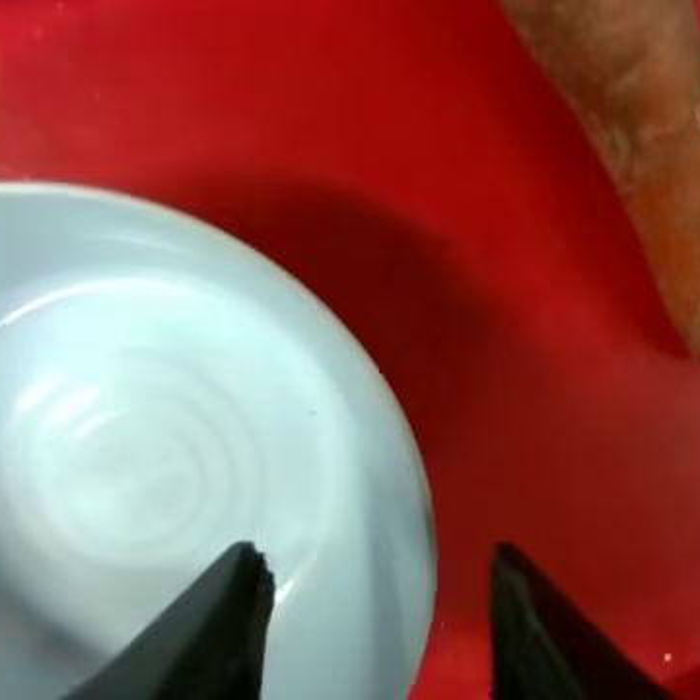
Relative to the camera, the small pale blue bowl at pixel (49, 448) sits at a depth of 13 cm.
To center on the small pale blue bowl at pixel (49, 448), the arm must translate left.
